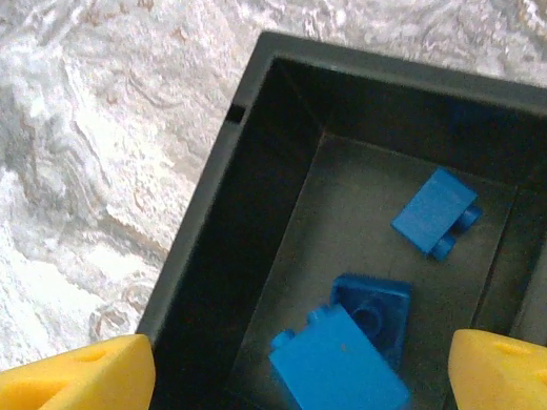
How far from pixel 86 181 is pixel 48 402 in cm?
22.8

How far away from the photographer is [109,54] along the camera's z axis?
0.287 metres

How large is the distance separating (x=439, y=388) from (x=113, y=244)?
19.6cm

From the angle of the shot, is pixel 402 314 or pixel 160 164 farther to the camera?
pixel 160 164

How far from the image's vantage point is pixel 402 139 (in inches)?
7.09

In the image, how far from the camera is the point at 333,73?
14.3cm

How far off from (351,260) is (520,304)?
9.6 cm

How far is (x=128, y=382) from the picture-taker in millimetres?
84

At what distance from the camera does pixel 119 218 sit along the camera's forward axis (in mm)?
258

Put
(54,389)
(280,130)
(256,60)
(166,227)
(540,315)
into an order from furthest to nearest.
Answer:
(166,227)
(280,130)
(256,60)
(540,315)
(54,389)

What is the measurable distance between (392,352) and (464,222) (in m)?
0.061

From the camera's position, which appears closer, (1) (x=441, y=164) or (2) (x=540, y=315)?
(2) (x=540, y=315)

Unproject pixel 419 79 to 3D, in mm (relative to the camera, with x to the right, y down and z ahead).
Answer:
(47, -41, 129)

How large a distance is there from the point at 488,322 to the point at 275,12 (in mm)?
205

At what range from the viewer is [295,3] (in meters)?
0.243

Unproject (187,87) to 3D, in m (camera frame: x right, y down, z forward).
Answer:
(-0.053, -0.073, 0.258)

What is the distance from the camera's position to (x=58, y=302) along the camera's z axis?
26.2 cm

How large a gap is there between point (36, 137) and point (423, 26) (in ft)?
0.868

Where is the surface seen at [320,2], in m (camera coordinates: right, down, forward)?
(0.028, -0.119, 0.237)

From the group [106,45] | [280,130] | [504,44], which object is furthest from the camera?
[106,45]

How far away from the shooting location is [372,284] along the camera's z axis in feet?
0.585

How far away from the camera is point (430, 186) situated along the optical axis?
0.163 metres
